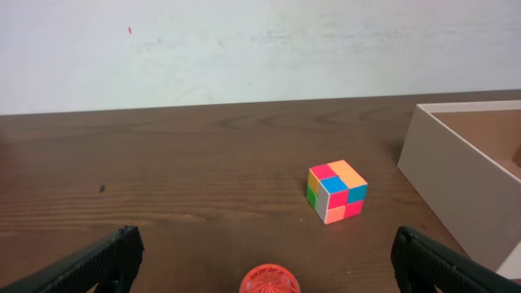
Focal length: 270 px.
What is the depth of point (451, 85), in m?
0.63
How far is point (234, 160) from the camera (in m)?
0.42
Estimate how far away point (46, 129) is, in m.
0.53
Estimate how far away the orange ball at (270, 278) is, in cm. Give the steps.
Physical span ≈ 4.6 cm
Endpoints: (243, 278), (295, 278)
Span in the image = 295 − 243 = 52 px
Depth = focal length × physical span ÷ span in the image = 270 × 4.6 ÷ 52 = 23.9 cm
